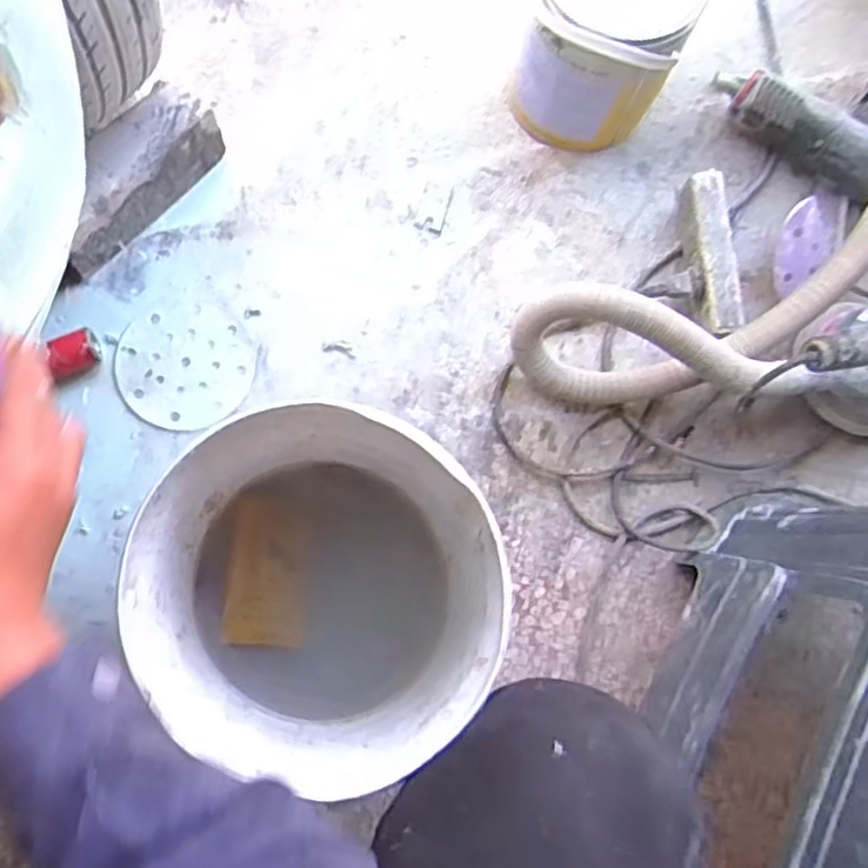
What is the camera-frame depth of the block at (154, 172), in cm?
78.1
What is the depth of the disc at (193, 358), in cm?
76.7
